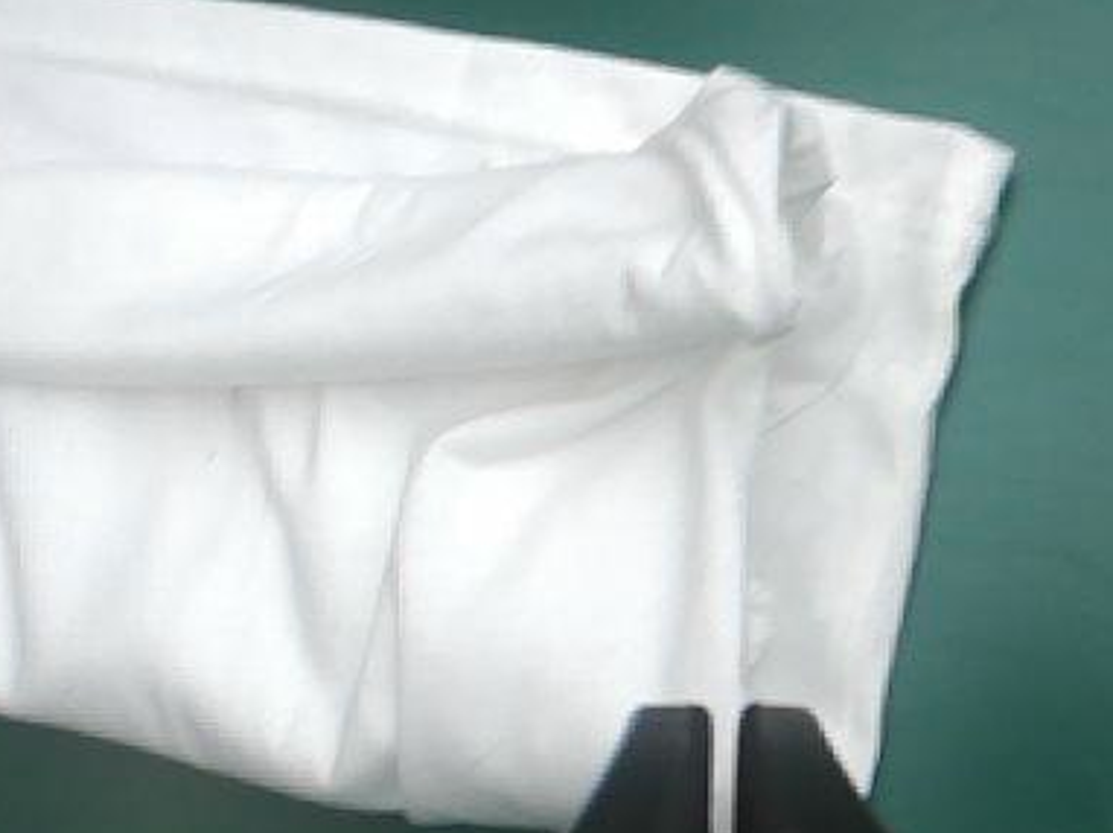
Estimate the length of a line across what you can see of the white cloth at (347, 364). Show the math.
Physical span ≈ 17.4 cm
Edge pixels: (286, 787), (397, 23)
Span in pixels = √((397 - 286)² + (787 - 23)²) = 772 px
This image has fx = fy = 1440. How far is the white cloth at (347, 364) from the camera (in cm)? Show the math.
Distance = focal length · physical span / span in pixels = 1440 · 17.4 / 772 = 32.5 cm
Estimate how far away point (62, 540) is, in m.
0.334
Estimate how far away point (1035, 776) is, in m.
0.273
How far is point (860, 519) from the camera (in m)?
0.288
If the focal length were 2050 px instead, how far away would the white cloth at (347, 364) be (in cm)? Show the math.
Distance = focal length · physical span / span in pixels = 2050 · 17.4 / 772 = 46.2 cm
